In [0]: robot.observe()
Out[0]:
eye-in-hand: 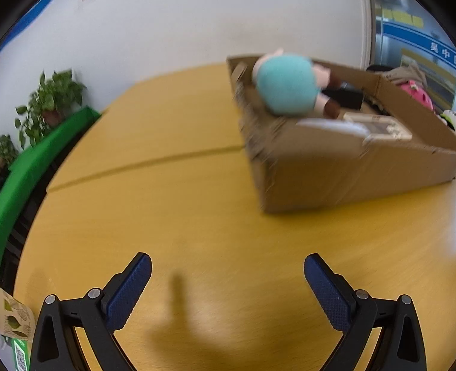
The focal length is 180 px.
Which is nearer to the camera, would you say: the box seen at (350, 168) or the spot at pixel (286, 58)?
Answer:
the box seen at (350, 168)
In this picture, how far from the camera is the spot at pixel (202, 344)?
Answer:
8.7 centimeters
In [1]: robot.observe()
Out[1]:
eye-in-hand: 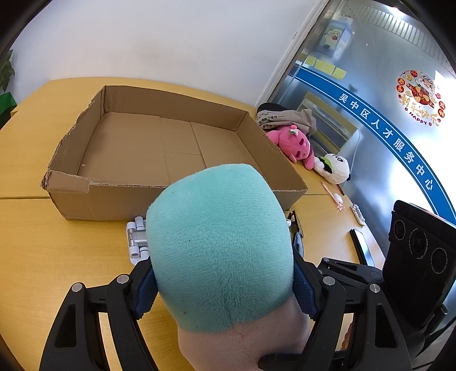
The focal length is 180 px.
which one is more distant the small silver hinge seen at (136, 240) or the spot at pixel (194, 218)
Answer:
the small silver hinge seen at (136, 240)
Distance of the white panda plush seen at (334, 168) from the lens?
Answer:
63.3 centimeters
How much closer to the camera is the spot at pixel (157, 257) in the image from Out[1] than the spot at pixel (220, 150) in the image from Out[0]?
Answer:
14.7 centimeters
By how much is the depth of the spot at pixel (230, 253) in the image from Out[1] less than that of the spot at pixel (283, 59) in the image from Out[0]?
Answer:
11.4 centimeters
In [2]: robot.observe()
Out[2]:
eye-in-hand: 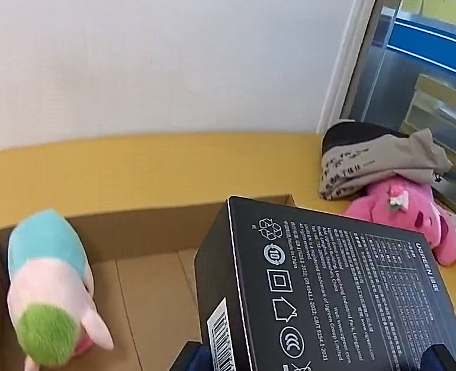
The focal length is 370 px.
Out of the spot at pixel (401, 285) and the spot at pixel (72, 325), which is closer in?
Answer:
the spot at pixel (401, 285)
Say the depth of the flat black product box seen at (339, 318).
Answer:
10.6 centimeters
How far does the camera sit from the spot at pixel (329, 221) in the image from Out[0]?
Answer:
14.3 centimeters
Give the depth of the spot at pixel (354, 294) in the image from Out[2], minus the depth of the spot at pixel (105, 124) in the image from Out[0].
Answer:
-27.8 centimeters
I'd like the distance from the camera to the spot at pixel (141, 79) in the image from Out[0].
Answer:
77.7 centimeters
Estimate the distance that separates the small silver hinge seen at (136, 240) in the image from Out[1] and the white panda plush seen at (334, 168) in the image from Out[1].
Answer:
74.6 centimeters
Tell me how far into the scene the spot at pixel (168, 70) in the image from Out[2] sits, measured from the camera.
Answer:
90.7 centimeters
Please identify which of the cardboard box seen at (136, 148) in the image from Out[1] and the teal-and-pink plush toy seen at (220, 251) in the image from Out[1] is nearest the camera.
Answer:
the teal-and-pink plush toy
